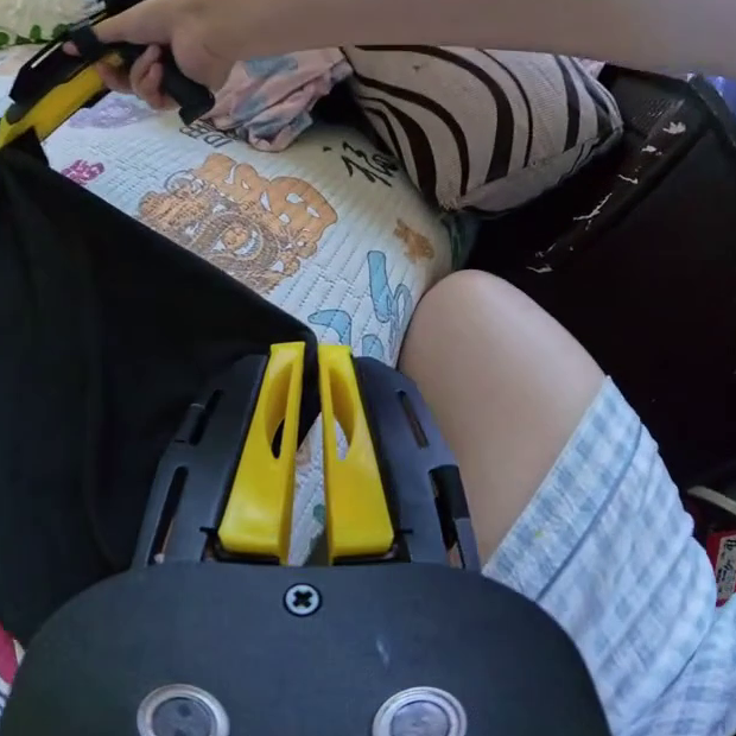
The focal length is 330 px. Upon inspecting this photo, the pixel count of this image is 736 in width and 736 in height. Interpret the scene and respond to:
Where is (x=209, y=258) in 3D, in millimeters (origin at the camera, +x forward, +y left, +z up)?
(253, 134, 93)

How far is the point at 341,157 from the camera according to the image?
404mm

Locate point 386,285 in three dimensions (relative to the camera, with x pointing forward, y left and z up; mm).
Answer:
(329, -20, 82)

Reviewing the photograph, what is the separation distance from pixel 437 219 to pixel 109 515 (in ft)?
1.569

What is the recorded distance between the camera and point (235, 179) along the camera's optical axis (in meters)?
0.307

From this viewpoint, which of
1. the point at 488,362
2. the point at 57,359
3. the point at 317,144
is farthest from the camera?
the point at 317,144

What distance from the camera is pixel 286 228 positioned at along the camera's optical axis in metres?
0.303

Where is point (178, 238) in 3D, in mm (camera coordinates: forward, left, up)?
(248, 165, 114)

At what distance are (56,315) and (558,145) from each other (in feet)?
1.684

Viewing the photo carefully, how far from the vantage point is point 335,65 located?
0.333 meters

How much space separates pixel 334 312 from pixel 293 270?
54mm

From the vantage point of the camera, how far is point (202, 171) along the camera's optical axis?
29.4 cm

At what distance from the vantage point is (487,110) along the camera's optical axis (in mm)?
288

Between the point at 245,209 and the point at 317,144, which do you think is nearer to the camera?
the point at 245,209

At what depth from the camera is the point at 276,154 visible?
355mm

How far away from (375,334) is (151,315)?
0.191m

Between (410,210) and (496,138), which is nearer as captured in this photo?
(496,138)

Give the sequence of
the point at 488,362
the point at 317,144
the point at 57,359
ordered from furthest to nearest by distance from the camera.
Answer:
the point at 317,144
the point at 488,362
the point at 57,359

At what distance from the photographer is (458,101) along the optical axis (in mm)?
292

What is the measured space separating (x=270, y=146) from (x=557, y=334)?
38.5 centimetres

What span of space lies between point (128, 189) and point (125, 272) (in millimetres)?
129

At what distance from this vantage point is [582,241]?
35.6 cm

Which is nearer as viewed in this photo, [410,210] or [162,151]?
[162,151]
